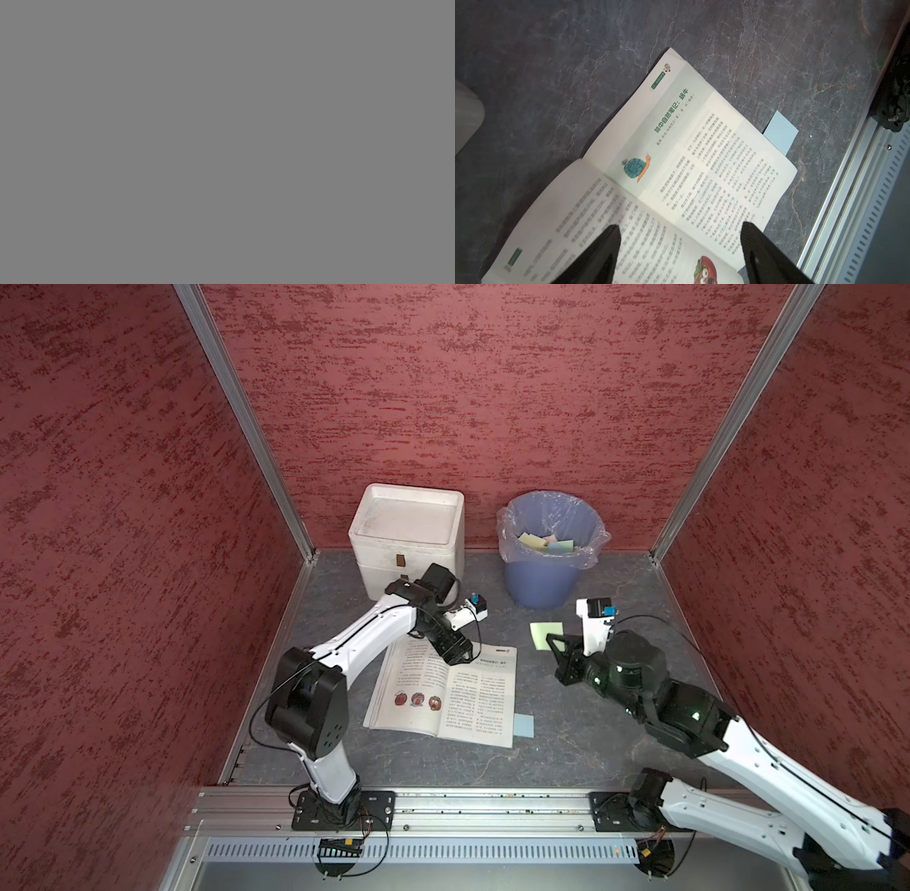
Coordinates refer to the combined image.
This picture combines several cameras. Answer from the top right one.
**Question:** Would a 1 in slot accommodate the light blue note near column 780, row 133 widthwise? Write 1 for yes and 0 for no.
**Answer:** 0

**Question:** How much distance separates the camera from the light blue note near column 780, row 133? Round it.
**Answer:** 25 cm

